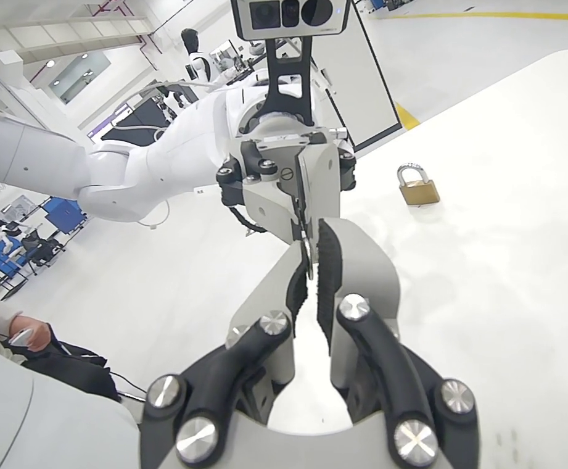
**Question:** The surface at [551, 62] vs the surface at [320, 15], which is nearer the lens?
**Answer:** the surface at [320, 15]

**Question:** Which one's further back, the surface at [460, 245] or the surface at [553, 13]?
**Answer:** the surface at [553, 13]

**Question:** The surface at [16, 413] is less than 20 cm from camera, true? True or false?
**Answer:** false

**Question:** Camera distance of the surface at [549, 166] in cm?
**Answer:** roughly 31.5 cm

**Question:** Please tell me the depth of the surface at [496, 226] as seen from the camera. Report lengths in cm.
**Answer:** roughly 30.1 cm

**Question:** I want to know how far the surface at [551, 62] is from the surface at [460, 245]. Report lengths in cm.
**Answer:** roughly 42.4 cm

